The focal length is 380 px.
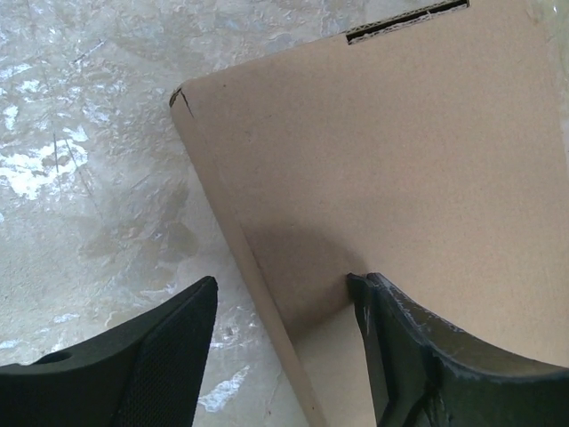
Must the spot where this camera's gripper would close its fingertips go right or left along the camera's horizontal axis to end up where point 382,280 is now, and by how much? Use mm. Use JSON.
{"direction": "right", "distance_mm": 31}

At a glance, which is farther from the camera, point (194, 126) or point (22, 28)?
point (22, 28)

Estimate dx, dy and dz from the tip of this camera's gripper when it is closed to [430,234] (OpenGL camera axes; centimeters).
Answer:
(5.7, 1.7, -0.6)

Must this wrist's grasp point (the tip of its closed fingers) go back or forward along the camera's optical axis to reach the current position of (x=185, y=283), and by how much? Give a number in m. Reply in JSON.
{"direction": "forward", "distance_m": 0.038}

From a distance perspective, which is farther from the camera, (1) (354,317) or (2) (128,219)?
(2) (128,219)

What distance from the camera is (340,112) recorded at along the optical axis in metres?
0.134

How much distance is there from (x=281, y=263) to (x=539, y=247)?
0.131 metres

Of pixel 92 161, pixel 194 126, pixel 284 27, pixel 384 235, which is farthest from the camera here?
pixel 284 27

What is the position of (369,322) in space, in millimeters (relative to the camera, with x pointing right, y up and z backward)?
(29, -37, -126)

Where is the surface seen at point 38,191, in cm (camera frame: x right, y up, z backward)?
(-10.0, 0.9, -16.2)

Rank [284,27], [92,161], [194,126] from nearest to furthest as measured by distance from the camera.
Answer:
[194,126] → [92,161] → [284,27]

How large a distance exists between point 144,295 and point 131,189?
4.9cm

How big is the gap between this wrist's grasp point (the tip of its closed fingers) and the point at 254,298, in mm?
51

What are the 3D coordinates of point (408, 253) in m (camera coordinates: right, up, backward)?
(0.051, -0.016, -0.152)

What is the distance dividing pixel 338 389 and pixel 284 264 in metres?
0.058

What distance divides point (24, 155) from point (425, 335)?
0.163 metres

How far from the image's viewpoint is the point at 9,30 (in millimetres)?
154

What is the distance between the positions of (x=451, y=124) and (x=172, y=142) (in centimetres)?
12.1

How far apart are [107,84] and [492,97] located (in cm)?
16.3

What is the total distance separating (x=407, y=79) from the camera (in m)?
0.141

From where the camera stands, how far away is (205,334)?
0.127m

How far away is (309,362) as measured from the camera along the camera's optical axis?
0.476ft

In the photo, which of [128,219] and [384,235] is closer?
[384,235]

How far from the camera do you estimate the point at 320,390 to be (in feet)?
0.485

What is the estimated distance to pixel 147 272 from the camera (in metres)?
0.180

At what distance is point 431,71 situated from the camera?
0.472ft

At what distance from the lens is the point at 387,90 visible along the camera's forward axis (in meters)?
0.139
